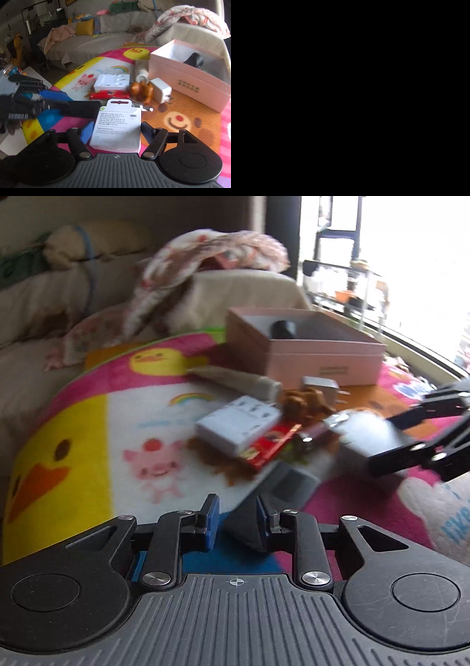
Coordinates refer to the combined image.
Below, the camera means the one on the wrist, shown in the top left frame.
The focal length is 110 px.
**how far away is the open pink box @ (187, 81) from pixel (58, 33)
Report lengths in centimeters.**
I get 210.1 cm.

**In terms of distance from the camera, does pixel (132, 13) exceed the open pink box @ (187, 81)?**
Yes

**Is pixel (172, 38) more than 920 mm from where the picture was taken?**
No

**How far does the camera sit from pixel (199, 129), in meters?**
I'd say 0.141 m.

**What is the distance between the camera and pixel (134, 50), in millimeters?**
Somewhere near 394 mm.

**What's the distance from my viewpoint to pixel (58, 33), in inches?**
Pixel (58, 33) sits about 58.8 in away.

